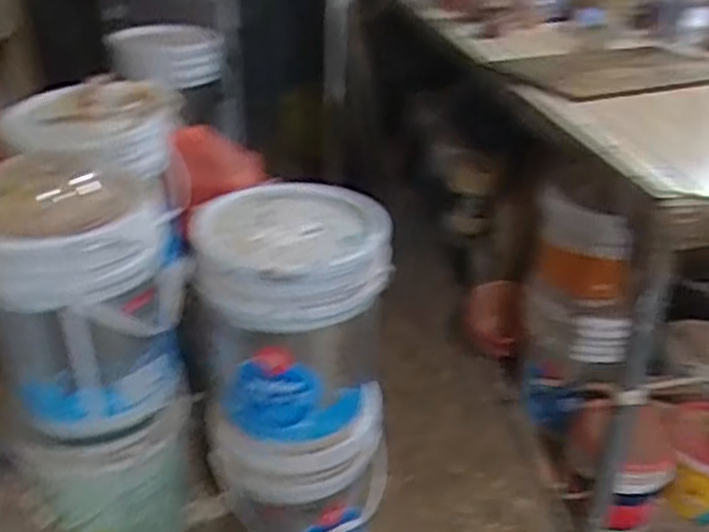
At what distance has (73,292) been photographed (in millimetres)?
1165

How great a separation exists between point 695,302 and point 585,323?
69.3 cm

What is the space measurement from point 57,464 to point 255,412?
0.37 m

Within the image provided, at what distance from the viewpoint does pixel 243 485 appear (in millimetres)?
1309

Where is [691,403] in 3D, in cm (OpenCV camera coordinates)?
(72.5, 29.5, 157.9)

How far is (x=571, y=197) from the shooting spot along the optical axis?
1.44 m

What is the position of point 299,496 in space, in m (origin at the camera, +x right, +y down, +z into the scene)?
(-0.097, 0.407, 1.323)

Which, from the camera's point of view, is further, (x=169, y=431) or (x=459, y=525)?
(x=459, y=525)

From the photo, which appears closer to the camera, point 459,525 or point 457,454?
point 459,525

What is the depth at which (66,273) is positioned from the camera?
1145 mm

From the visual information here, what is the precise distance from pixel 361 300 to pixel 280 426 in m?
0.27

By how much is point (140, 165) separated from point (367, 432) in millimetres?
736

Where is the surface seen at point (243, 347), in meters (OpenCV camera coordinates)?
(-0.175, 0.128, 1.187)

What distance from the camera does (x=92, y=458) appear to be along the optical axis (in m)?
1.31

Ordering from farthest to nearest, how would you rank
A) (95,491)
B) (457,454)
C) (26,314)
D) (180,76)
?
(180,76)
(457,454)
(95,491)
(26,314)

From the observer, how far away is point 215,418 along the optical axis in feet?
4.23

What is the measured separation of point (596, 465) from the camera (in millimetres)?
1422

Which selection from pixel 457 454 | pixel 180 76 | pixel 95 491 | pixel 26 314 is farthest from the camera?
pixel 180 76

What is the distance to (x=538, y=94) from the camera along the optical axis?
5.284ft

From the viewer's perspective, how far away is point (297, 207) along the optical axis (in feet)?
4.23

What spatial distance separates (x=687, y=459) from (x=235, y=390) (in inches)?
36.85

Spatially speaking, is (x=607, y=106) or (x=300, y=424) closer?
(x=300, y=424)

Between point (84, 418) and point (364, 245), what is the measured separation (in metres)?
0.56
